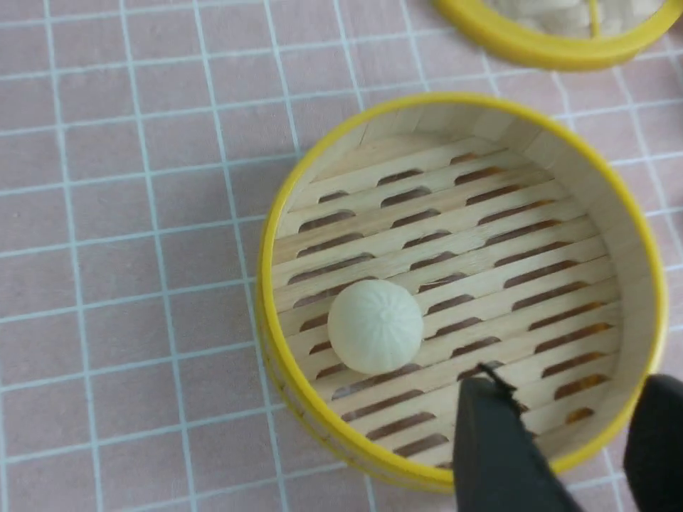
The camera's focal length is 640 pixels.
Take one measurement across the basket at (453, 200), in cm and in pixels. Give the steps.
Physical size ~ 20.9 cm
Opposite edges: (258, 323), (656, 254)
Size in the image = sqrt((656 - 258)**2 + (323 - 254)**2) = 404 px
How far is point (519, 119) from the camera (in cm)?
35.3
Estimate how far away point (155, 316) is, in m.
0.36
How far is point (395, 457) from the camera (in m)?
0.30
